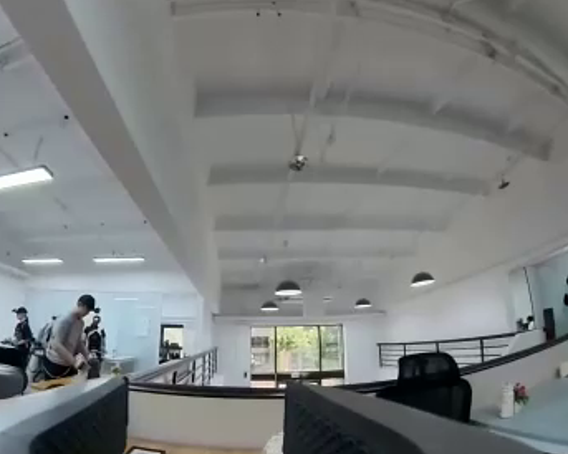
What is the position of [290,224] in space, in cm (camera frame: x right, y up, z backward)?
(14.4, 5.6, -551.3)

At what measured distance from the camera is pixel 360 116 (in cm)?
289.5

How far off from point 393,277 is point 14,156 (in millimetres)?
9735

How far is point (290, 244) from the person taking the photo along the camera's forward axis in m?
6.433

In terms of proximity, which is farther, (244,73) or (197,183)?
(197,183)

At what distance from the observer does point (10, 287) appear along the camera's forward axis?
380.2 cm

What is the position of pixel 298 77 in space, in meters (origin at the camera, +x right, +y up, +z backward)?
(0.224, 1.568, -2.575)

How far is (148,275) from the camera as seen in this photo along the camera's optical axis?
18.330 ft

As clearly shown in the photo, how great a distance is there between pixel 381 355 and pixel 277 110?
727.6 cm

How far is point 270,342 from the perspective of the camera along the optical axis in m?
6.726

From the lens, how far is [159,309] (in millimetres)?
5289

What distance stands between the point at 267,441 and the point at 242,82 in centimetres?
299.3

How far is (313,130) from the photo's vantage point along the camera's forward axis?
337.5 cm

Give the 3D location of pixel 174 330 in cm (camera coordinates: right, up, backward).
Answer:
(-258.0, -253.8, -533.7)

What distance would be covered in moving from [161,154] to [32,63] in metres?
1.930

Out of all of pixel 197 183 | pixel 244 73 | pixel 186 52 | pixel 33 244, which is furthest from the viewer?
pixel 33 244

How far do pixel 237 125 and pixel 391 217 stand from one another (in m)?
4.308

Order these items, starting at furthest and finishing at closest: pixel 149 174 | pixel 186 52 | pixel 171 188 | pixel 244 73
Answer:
pixel 244 73, pixel 186 52, pixel 171 188, pixel 149 174

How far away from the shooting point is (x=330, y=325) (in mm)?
7339

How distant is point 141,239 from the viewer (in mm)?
5395

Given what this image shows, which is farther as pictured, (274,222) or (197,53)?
(274,222)

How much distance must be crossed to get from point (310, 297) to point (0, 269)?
882.4 centimetres

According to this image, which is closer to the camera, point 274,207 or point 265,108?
point 265,108
